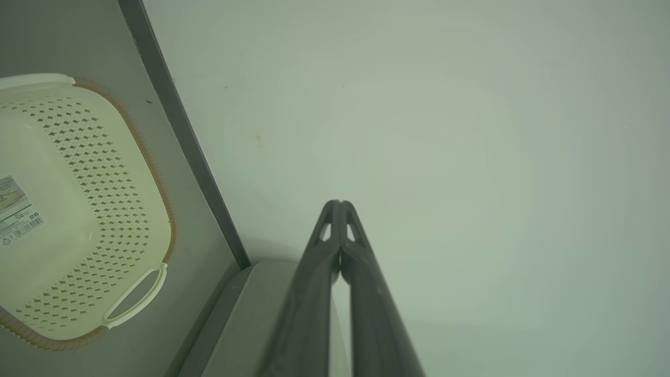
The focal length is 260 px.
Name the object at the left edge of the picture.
A cream plastic basket
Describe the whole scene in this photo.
A gripper with two dark, pointed fingers reaches up from the bottom of the frame over a plain, pale surface. On the left, a cream plastic basket with a tan rim and a label inside sits on a grey surface, beyond a dark strip. A grey, rounded-edged object is partly visible behind the gripper at the bottom.
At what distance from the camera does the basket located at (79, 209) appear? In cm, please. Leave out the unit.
41.3
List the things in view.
Basket with a label, gripper fingers, pale surface, dark strip, grey rounded object
